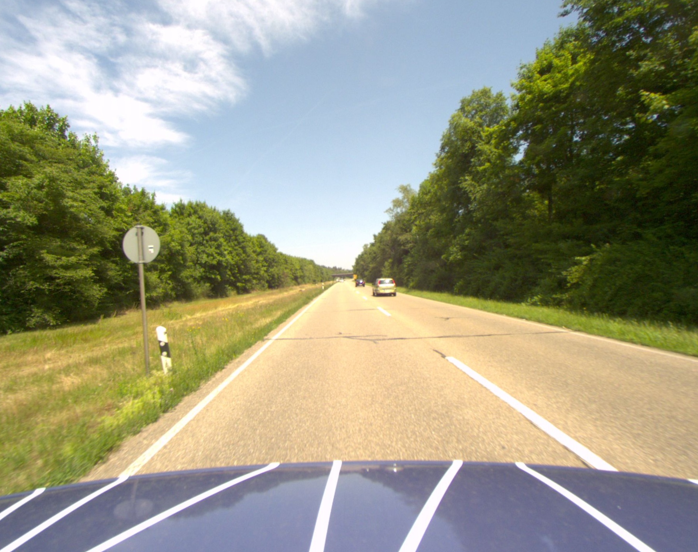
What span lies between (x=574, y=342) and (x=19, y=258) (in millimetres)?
26855

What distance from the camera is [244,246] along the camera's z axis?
59691mm

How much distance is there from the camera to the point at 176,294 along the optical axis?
1470 inches

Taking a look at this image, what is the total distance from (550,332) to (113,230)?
93.4ft

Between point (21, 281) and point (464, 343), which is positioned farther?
point (21, 281)

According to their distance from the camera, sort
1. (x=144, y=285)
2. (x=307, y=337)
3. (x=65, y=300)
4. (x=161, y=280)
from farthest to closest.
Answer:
1. (x=161, y=280)
2. (x=144, y=285)
3. (x=65, y=300)
4. (x=307, y=337)

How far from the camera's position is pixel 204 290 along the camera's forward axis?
45132 millimetres

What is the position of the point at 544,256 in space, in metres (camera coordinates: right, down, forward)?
(10.22, -0.98, 19.06)

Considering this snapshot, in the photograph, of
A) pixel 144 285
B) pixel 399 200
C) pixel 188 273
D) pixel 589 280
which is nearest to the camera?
pixel 589 280

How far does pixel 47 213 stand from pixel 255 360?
66.0ft

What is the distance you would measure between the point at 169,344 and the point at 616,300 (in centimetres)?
1498

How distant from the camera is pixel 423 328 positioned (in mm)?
11419

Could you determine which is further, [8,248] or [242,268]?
[242,268]

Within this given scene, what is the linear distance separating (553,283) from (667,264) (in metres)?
5.06

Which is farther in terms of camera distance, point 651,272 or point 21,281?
point 21,281

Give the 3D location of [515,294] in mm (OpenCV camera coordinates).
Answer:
(9254, 1053, 20196)

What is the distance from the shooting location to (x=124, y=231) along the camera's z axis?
2862 centimetres

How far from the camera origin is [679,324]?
35.2 ft

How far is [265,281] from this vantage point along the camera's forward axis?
260ft

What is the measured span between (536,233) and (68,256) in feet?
83.4

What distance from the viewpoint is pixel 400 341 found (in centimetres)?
925

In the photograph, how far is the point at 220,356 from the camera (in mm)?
6740

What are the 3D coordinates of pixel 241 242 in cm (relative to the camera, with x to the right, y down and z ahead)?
(-1804, -555, 5870)
